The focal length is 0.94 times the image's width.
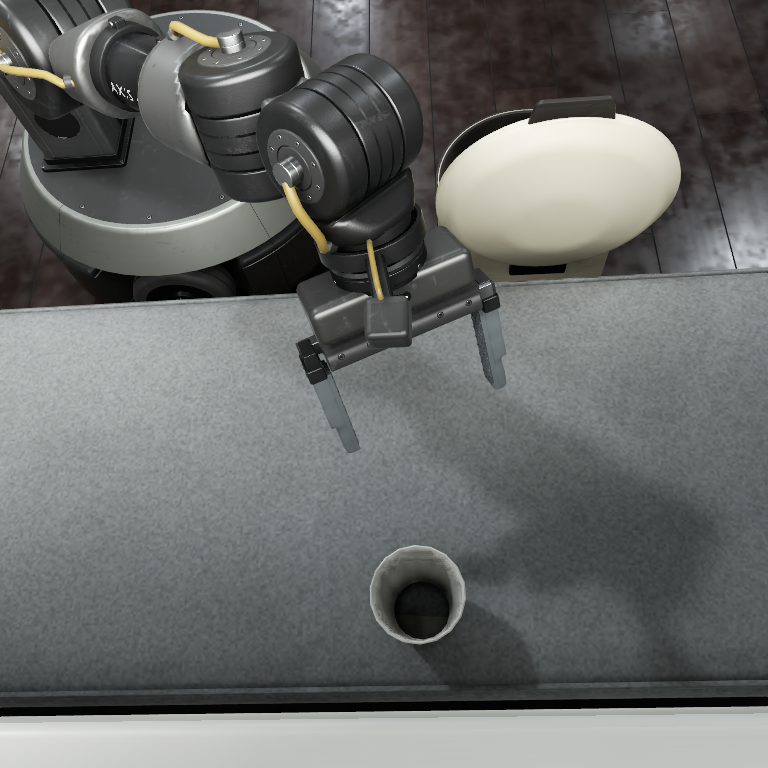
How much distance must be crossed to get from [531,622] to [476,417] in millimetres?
198

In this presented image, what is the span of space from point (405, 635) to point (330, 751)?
1.614 ft

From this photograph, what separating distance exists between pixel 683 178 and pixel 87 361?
43.30 inches

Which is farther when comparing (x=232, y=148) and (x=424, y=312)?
(x=424, y=312)

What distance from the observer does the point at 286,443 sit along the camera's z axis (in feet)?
2.342

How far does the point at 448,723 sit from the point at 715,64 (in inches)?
64.48

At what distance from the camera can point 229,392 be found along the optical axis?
74.3 centimetres

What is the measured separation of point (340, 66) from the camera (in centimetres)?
40.1

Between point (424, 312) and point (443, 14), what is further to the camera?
point (443, 14)

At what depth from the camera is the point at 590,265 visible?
3.122ft

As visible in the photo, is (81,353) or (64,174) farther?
(64,174)

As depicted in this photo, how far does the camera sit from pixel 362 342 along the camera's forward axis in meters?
0.473

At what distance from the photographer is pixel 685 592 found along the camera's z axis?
62.4 centimetres

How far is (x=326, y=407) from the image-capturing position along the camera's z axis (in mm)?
509

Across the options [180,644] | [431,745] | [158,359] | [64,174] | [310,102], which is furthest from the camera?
[64,174]

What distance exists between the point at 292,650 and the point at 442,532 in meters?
0.167

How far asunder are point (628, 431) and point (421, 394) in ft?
0.658

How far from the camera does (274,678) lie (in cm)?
63.1

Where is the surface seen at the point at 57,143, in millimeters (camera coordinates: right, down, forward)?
(-495, -365, 1102)

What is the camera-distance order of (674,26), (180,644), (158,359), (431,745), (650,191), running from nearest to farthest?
(431,745) < (180,644) < (650,191) < (158,359) < (674,26)

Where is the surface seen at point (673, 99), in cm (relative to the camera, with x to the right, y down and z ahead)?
(56.9, -55.9, 142.9)

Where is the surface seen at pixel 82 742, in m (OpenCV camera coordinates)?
(-0.056, 0.066, 0.134)

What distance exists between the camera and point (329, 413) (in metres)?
0.513
